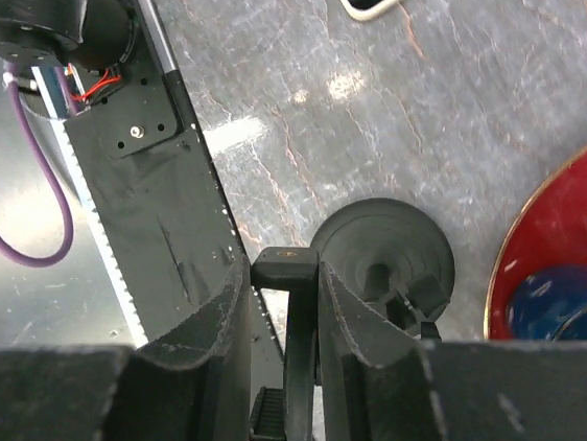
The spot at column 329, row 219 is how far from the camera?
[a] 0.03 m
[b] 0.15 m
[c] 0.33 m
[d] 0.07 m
c
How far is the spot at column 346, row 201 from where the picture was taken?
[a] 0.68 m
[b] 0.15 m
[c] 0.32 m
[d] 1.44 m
c
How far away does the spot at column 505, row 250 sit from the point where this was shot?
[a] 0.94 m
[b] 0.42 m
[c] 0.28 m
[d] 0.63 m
c
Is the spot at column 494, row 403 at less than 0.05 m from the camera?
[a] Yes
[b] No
a
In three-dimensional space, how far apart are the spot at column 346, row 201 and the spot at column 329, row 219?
0.02 m.
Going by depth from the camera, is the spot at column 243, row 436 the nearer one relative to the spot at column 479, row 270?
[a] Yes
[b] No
a
